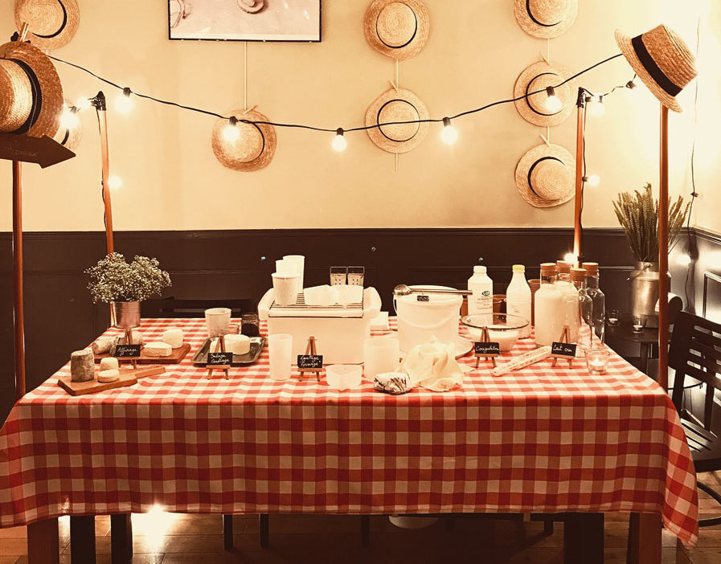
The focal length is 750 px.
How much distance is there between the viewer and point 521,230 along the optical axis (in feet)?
13.6

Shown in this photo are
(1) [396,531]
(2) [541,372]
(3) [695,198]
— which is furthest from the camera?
(3) [695,198]

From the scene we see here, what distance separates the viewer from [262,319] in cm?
248

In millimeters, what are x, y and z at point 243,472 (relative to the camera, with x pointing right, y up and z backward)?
(-299, -488, -1929)

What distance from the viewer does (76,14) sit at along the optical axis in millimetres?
3951

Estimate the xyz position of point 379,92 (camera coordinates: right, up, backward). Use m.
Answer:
(0.10, 1.03, -4.07)

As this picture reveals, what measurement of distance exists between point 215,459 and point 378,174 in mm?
2504

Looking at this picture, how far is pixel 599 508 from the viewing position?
76.3 inches

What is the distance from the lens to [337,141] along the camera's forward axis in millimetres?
3551

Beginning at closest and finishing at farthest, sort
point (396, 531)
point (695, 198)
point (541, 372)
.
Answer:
point (541, 372)
point (396, 531)
point (695, 198)

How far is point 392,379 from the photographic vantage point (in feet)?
6.43

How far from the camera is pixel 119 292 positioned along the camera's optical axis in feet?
7.91

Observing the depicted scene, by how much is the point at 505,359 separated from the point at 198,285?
233cm

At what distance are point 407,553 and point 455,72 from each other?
8.41ft

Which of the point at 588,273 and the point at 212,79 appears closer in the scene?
the point at 588,273

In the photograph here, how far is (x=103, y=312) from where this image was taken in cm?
420

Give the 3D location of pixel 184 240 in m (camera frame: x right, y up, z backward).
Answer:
(-0.97, 0.23, -4.16)

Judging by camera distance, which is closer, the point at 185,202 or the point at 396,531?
the point at 396,531

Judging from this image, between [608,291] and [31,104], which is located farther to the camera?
[608,291]

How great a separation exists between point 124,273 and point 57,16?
86.5 inches

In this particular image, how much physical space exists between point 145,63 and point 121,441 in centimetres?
269

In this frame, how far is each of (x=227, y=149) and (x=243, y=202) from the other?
302 mm

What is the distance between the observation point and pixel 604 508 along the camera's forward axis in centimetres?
194
